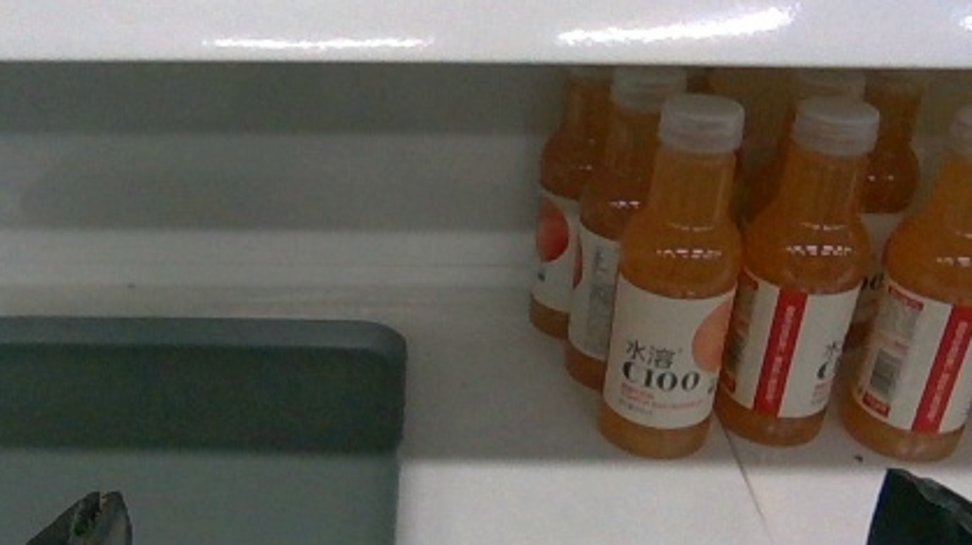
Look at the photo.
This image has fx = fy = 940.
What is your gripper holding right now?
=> Nothing.
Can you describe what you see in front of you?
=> I see a group of clear bottles filled with an orange drink, with pale caps and white labels, standing on a white surface. To the left is a dark grey-green tray or bin with a rounded corner. A glossy white edge runs across the top, and two dark gripper tips show at the bottom corners.
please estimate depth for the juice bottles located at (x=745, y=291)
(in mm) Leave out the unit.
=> 505
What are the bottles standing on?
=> The bottles are standing on a white surface.
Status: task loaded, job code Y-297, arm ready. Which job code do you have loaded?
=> The loaded job code is Y-297.
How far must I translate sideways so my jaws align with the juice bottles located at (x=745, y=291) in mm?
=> 165 to the right
